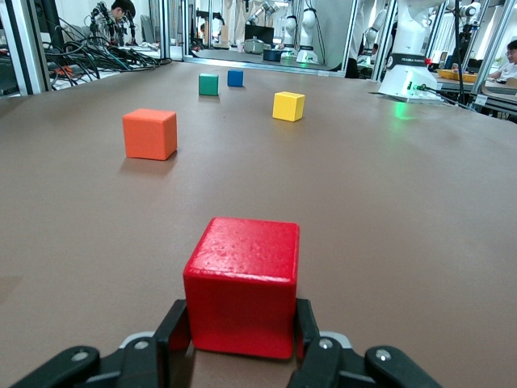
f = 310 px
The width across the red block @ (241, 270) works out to 4.8 cm.
